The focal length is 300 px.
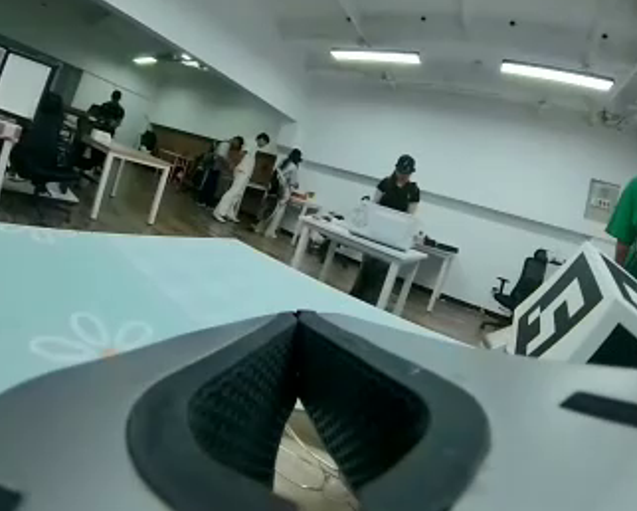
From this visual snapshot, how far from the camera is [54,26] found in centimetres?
276.7

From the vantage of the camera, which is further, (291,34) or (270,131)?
(270,131)

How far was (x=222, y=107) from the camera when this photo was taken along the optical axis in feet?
17.028

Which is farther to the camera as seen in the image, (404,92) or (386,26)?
(404,92)

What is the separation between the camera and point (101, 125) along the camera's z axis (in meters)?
2.887

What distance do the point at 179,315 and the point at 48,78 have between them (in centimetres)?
213.6

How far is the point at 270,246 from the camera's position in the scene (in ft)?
13.150

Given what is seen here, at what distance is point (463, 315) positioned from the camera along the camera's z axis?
3.726 meters

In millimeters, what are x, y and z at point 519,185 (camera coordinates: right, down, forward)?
(2733, -801, 3628)

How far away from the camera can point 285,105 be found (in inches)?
179.36

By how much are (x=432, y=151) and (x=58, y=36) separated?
6.366 m

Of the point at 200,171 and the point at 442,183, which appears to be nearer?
the point at 442,183

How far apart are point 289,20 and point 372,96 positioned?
179.6 centimetres

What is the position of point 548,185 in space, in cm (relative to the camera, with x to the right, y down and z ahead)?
(310.0, -74.9, 346.0)

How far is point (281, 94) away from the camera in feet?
14.357

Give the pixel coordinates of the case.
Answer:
[317, 470]

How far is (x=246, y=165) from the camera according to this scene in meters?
4.416

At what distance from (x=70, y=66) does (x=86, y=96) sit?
1.992 ft
